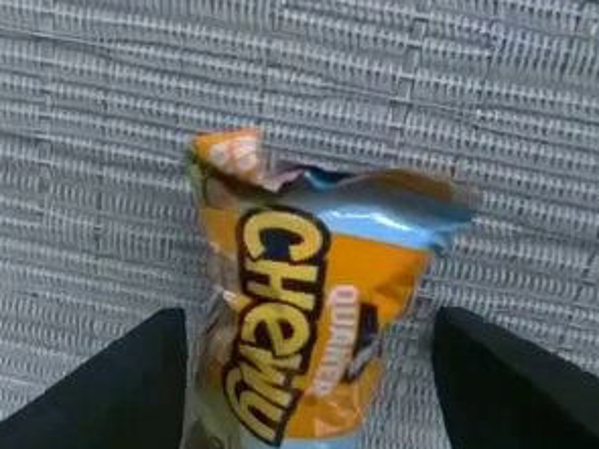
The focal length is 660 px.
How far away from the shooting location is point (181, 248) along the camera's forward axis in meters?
0.109

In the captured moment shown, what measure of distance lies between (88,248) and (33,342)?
0.076ft

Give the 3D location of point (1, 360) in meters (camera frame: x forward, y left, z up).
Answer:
(0.120, 0.057, -0.026)

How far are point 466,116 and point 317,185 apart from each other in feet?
0.092

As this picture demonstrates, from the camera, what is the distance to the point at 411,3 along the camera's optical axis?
9.4 cm

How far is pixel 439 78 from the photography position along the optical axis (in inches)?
3.82

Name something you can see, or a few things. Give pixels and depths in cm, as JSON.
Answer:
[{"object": "orange-and-blue bar", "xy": [289, 358], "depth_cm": 9.0}]

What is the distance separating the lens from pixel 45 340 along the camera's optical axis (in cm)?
11.8

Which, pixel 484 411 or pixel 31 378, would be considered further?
pixel 31 378

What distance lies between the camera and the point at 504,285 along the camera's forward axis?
0.354 feet

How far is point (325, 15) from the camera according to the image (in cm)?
9.5

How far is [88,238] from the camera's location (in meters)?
0.110

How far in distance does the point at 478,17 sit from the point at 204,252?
0.055 m

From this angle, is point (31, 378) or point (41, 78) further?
point (31, 378)

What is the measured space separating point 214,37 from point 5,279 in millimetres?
57

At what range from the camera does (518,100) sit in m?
0.097

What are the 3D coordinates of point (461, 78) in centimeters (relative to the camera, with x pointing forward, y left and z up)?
(9.7, -2.3, 2.1)

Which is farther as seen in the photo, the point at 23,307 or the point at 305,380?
the point at 23,307
